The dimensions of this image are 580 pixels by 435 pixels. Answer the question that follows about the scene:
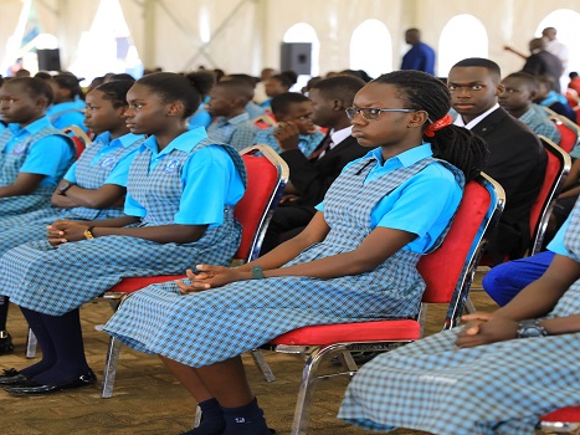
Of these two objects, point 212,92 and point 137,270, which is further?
point 212,92

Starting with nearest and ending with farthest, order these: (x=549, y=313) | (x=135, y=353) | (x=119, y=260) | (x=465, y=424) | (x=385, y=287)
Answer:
1. (x=465, y=424)
2. (x=549, y=313)
3. (x=385, y=287)
4. (x=119, y=260)
5. (x=135, y=353)

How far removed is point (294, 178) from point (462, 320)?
235 cm

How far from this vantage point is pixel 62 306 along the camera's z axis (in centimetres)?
368

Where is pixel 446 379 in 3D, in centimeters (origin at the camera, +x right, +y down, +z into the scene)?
(29, 30, 213)

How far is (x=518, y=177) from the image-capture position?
4109mm

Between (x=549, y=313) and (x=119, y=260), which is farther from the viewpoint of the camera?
(x=119, y=260)

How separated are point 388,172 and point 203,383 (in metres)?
0.74

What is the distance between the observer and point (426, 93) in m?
3.09

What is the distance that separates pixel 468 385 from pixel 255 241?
175 cm

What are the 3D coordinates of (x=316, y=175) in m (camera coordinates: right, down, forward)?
(0.11, -0.17, 4.79)

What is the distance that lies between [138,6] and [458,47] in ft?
23.1

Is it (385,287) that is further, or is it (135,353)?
(135,353)

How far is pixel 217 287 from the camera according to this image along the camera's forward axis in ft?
9.63

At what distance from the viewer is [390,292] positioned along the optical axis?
2980mm

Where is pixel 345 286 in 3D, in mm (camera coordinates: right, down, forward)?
(141, 174, 2921)

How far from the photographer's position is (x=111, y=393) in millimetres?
3763

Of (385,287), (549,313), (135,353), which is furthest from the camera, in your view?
(135,353)

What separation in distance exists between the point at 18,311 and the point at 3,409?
5.75 feet

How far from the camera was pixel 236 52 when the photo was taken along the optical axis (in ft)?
57.7

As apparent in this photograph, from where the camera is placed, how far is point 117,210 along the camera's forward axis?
4235 millimetres

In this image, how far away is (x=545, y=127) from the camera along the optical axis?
585 cm

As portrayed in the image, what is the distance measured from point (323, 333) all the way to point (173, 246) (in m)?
1.00
